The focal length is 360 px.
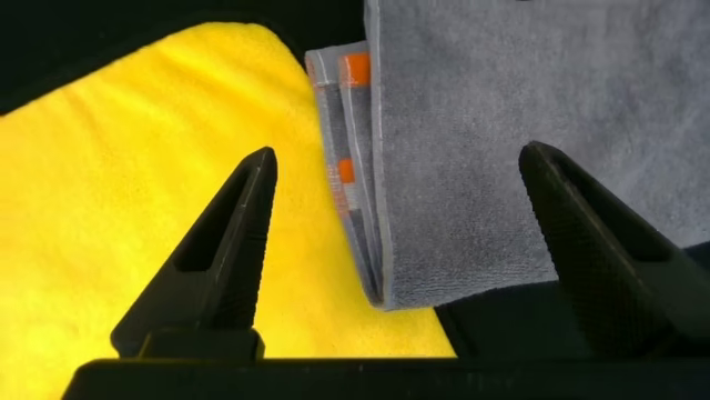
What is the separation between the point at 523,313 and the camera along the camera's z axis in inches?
8.71

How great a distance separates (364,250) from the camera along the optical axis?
0.658 ft

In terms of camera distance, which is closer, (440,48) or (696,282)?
(696,282)

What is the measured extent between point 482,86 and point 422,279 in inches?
4.73

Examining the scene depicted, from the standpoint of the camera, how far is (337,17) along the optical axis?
20.1 cm

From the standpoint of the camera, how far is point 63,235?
0.188 metres

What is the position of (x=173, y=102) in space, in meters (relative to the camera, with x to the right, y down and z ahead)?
(-0.095, -0.052, 0.195)

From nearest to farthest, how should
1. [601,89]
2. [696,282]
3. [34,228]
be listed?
[696,282] → [34,228] → [601,89]

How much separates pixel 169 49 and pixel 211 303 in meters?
0.172

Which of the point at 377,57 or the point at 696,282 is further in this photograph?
the point at 377,57

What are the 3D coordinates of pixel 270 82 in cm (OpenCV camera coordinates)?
(-4.3, -6.4, 19.9)

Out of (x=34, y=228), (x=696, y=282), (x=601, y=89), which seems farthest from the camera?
(x=601, y=89)

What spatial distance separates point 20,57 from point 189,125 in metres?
0.092

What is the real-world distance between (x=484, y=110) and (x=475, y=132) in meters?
0.015

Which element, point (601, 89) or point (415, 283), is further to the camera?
point (601, 89)

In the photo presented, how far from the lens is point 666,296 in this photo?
0.071 metres

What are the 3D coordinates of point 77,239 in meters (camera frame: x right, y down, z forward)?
(-0.144, 0.022, 0.189)

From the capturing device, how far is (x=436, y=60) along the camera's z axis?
21.0cm

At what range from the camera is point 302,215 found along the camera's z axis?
0.666 feet

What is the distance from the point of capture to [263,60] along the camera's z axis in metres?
0.199

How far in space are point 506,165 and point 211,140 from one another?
17.2 cm

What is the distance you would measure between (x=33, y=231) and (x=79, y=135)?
56 mm

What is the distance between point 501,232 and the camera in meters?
0.207
